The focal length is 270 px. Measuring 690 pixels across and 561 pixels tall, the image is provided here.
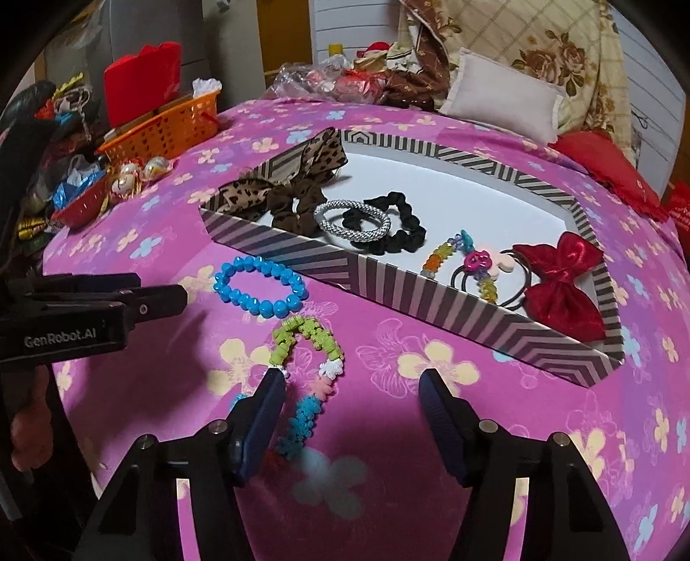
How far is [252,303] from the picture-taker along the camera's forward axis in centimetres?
16.5

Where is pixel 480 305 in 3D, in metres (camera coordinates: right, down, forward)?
(0.067, 0.000, 0.122)

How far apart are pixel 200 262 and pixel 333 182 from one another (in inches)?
6.38

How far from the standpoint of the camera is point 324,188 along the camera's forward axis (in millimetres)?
261

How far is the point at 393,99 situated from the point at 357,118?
39.8 centimetres

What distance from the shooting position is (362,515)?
0.095 meters

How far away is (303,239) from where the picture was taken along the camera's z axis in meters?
0.153

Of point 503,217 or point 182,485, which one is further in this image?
point 503,217

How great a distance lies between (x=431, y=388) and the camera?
0.333ft

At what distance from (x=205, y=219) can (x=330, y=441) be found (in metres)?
0.197

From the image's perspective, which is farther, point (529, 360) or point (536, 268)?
point (536, 268)

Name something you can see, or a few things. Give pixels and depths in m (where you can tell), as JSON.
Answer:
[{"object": "striped box lid", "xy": [388, 281], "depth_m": 0.144}, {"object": "white pillow", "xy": [504, 95]}, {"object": "blue bead bracelet", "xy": [261, 289]}, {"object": "orange basket", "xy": [164, 127], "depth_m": 0.370}, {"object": "red bow", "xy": [560, 284], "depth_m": 0.148}, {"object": "red bowl", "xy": [82, 209]}]

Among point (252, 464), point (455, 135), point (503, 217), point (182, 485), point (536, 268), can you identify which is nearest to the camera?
point (252, 464)

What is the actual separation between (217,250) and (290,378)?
0.141 m

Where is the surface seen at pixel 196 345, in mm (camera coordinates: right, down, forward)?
(-100, 26, 154)

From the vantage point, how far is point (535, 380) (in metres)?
0.130

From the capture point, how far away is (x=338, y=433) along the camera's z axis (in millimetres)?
121

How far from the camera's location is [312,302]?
172 millimetres
